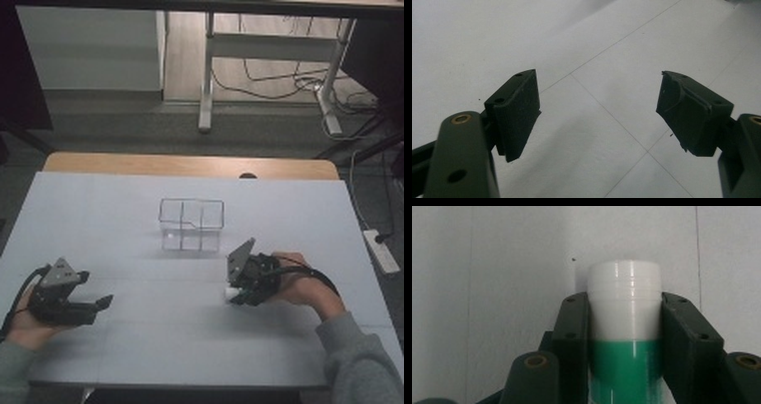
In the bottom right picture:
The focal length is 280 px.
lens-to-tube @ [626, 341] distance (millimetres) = 82
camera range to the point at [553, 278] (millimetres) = 112
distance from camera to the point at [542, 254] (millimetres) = 113
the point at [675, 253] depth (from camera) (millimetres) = 115
